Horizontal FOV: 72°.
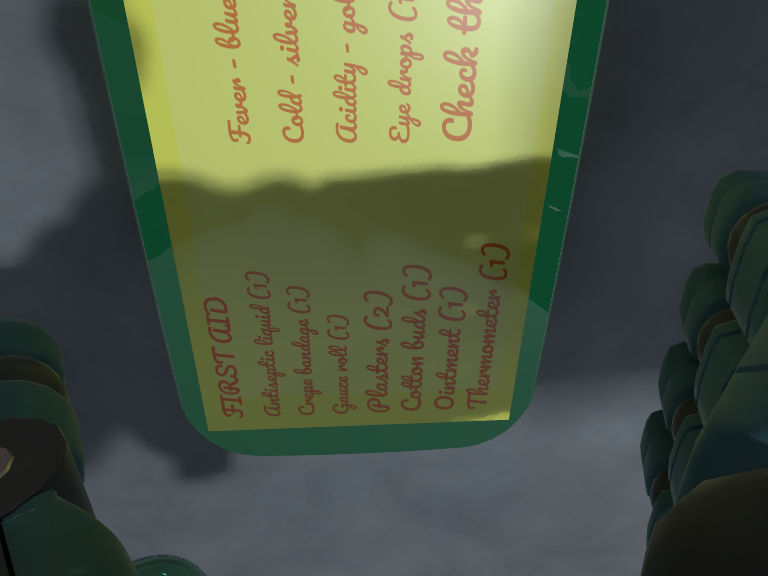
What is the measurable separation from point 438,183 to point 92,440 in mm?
203

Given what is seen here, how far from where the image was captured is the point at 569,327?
9.46 inches

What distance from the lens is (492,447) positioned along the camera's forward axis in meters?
0.273

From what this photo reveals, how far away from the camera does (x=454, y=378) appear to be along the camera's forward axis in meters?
0.234

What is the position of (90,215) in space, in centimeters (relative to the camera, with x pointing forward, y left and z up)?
(20.1, 11.1, 2.7)

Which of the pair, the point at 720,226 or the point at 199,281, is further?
the point at 199,281

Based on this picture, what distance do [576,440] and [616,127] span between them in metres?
0.159

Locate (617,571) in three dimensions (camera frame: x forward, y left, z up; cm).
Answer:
(33.2, -14.6, -17.8)

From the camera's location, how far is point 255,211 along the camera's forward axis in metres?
0.192

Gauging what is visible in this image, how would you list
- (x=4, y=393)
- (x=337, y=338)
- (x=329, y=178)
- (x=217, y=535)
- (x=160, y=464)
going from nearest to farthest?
(x=4, y=393) < (x=329, y=178) < (x=337, y=338) < (x=160, y=464) < (x=217, y=535)

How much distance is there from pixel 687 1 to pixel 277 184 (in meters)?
0.153

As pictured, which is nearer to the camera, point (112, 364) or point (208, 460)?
point (112, 364)

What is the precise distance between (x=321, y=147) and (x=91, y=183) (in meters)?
0.088

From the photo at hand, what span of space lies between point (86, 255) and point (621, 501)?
0.982 feet

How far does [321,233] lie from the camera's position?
0.648 ft

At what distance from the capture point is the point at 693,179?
21.0 centimetres

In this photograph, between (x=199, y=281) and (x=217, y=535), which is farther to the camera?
(x=217, y=535)

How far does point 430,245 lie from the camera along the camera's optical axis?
203 mm

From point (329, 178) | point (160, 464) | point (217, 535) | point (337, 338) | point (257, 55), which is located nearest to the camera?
point (257, 55)

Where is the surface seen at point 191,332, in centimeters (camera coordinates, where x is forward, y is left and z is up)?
(21.4, 7.8, -1.8)

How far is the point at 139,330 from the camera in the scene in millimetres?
226

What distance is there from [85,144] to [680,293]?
0.814 ft

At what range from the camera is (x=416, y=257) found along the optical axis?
0.672 ft
